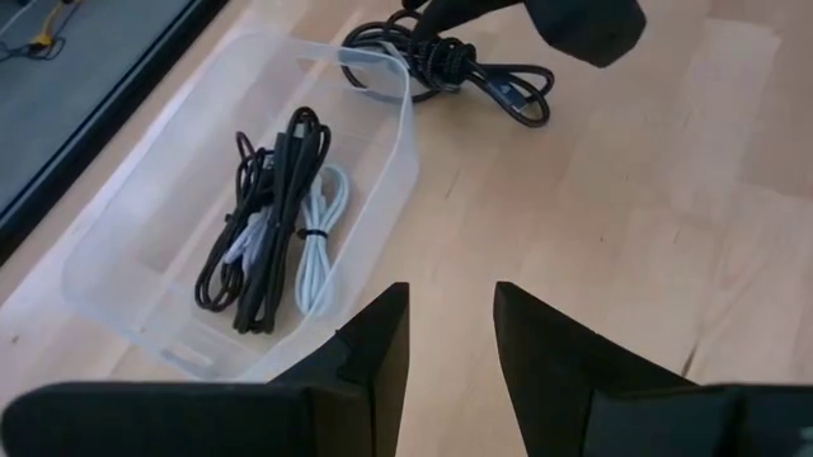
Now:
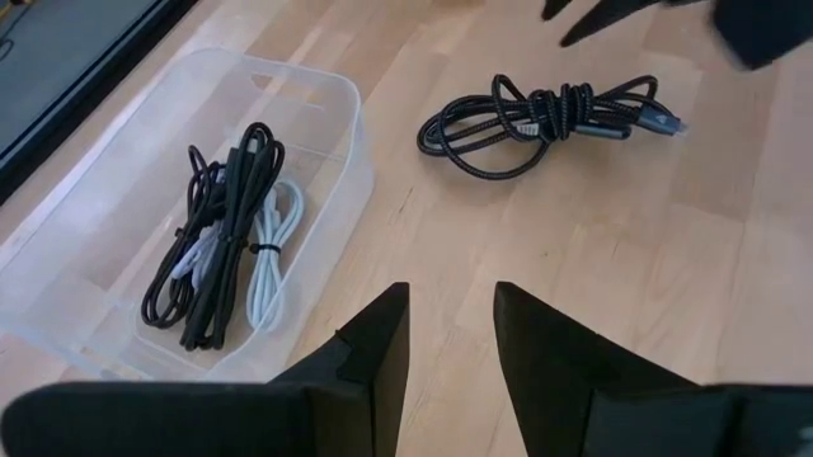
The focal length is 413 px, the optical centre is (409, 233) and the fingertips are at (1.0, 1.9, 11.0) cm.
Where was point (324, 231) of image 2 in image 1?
[370, 219]
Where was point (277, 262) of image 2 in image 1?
[325, 247]
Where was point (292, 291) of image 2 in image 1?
[342, 276]
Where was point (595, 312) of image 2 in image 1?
[654, 301]
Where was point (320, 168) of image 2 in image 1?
[365, 152]
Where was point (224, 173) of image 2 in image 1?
[271, 159]
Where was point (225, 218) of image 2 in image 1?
[273, 204]
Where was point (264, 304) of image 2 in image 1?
[314, 289]
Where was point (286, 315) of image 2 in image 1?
[335, 301]
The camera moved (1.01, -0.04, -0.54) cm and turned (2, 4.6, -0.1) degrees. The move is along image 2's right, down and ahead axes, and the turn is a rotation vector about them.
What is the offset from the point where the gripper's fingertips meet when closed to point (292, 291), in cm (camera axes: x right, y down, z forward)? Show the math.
In image 1: (342, 276)
Lens distortion: small
Without the rotation = (342, 276) rotated by (-2, -4.6, 0.1) degrees = (307, 291)
Shift in x = 307 - 292 = 15 px
Pixels from centre = 307 - 409 = -102 px
Depth = (focal length · move right - pixels from centre · move ahead) / shift = (413 · 1.01 - (-102) · (-0.54)) / 15 = (417.13 - 55.08) / 15 = 362.05 / 15 = 24.1 cm
Right of the camera = (x - centre x) · depth / focal length = (292 - 409) · 24.1 / 413 = -6.8 cm
Down from the camera = (y - centre y) · depth / focal length = (291 - 233) · 24.1 / 413 = 3.4 cm
From the fingertips = (right, down, depth) - fingertips = (-6.8, 3.4, 24.1) - (1.0, 1.9, 11.0) = (-7.8, 1.5, 13.1) cm
Would closing now pinch that exact spot? no
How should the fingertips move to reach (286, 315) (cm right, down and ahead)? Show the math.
In image 1: (335, 301)
Lens distortion: small, but the shift is too small to rely on once the turn is undone
Depth ≈ 24.6 cm
Right of the camera = (x - centre x) · depth / focal length = (286 - 409) · 24.6 / 413 = -7.3 cm
Down from the camera = (y - centre y) · depth / focal length = (315 - 233) · 24.6 / 413 = 4.9 cm
From the fingertips = (right, down, depth) - fingertips = (-7.3, 4.9, 24.6) - (1.0, 1.9, 11.0) = (-8.3, 3.0, 13.6) cm
Would closing now pinch that exact spot? no
